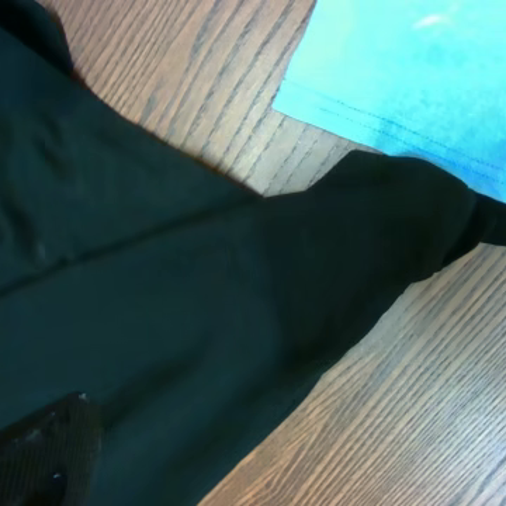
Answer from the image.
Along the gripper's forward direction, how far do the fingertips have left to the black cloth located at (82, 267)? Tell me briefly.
Approximately 168 millimetres.
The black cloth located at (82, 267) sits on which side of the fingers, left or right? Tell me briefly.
Left.
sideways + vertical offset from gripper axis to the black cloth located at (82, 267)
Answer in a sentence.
Move 137 millimetres to the left and 50 millimetres down.
